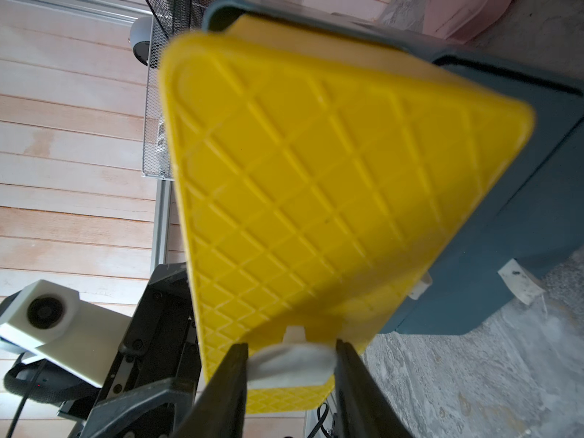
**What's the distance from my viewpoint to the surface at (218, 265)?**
0.064 m.

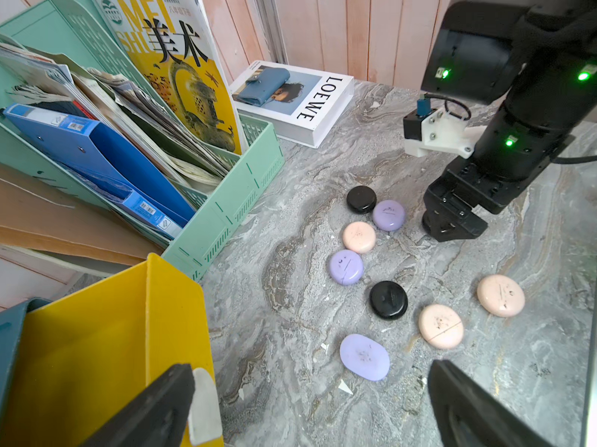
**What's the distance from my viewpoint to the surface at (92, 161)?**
0.295 m.

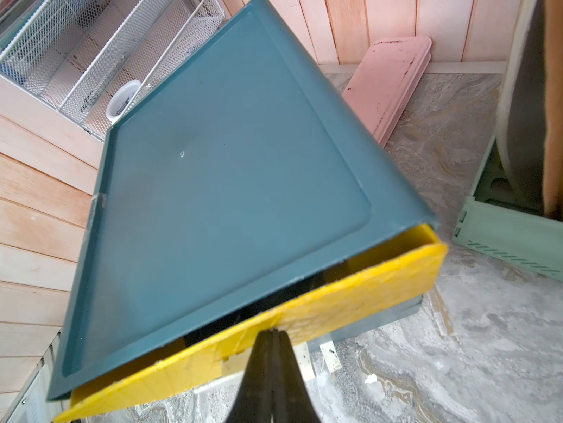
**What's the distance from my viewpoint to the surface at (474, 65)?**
0.327 m.

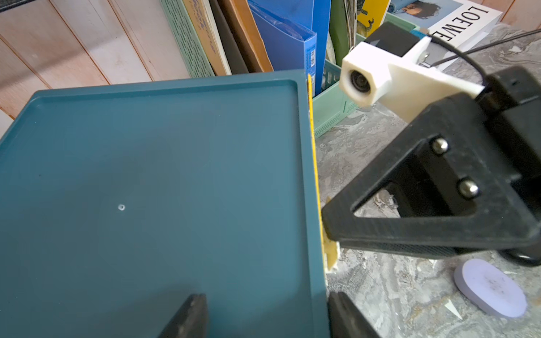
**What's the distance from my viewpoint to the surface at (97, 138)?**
0.149 m.

